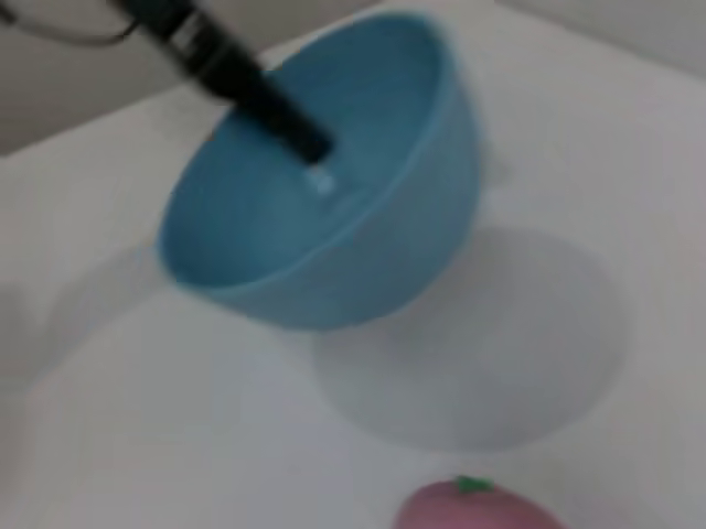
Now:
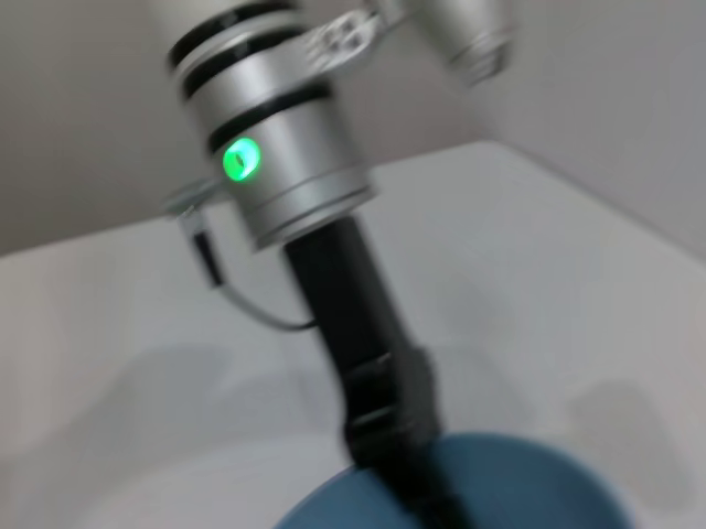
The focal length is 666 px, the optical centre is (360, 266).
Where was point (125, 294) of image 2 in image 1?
[45, 222]
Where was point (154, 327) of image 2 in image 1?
[81, 254]
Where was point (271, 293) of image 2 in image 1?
hidden
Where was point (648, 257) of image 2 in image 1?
[628, 81]
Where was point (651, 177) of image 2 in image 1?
out of view
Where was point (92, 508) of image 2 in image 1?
[31, 465]
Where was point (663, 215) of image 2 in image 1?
[641, 28]
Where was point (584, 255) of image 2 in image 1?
[555, 92]
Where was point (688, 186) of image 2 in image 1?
out of view
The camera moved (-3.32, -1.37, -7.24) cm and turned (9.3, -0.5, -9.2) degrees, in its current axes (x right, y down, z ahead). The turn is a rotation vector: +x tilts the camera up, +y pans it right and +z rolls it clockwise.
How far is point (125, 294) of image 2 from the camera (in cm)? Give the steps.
Same point in image 1: (45, 222)
Lens distortion: small
Without the rotation = (45, 222) rotated by (-9.3, 0.5, 9.2) degrees = (56, 281)
Disparity in x = 56 − 125 = -69 px
Pixels from centre = 56 − 360 = -304 px
Depth = (focal length × move right − pixels from centre × move ahead) ÷ disparity = (666 × (-3.32) − (-304) × (-7.24)) ÷ (-69) = (-2211.12 − 2200.96) ÷ (-69) = -4412.08 ÷ (-69) = 63.9 cm
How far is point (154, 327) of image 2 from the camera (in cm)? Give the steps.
Same point in image 1: (81, 254)
Lens distortion: small
Without the rotation = (81, 254) rotated by (-9.3, 0.5, 9.2) degrees = (83, 318)
Disparity in x = 83 − 154 = -71 px
Pixels from centre = 83 − 360 = -277 px
Depth = (focal length × move right − pixels from centre × move ahead) ÷ disparity = (666 × (-3.32) − (-277) × (-7.24)) ÷ (-71) = (-2211.12 − 2005.48) ÷ (-71) = -4216.6 ÷ (-71) = 59.4 cm
